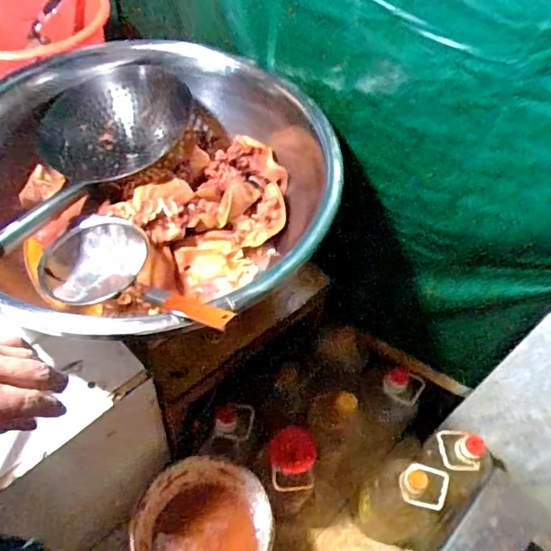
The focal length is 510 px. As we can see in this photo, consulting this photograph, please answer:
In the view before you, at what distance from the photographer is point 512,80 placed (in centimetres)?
74.8

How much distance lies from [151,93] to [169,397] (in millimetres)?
631

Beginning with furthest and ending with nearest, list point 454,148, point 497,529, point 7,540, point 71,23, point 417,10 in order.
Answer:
1. point 71,23
2. point 497,529
3. point 454,148
4. point 417,10
5. point 7,540

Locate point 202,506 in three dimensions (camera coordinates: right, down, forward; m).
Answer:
(-0.187, 0.588, 1.282)

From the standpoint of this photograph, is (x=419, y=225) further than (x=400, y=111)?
Yes

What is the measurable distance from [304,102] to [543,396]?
793 millimetres

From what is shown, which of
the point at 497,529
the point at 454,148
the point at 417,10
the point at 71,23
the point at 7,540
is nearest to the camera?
the point at 7,540

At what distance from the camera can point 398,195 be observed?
1008mm

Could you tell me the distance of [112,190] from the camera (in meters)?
0.98

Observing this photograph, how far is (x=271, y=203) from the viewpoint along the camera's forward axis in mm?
976

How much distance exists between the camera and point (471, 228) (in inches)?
37.39

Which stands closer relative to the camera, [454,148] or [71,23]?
[454,148]

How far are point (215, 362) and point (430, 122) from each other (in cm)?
60.5

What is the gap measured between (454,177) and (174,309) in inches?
21.94

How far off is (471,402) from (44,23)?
1.42 meters

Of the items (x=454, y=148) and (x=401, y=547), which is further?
(x=401, y=547)

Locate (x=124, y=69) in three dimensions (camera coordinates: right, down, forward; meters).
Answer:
(-0.307, -0.418, 1.029)

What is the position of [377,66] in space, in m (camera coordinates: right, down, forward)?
(0.177, -0.364, 0.905)

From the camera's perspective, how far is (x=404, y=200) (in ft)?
3.30

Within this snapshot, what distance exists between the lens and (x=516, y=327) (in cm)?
108.0

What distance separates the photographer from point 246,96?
1.05 m

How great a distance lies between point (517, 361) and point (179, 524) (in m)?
0.89

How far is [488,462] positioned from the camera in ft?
3.75
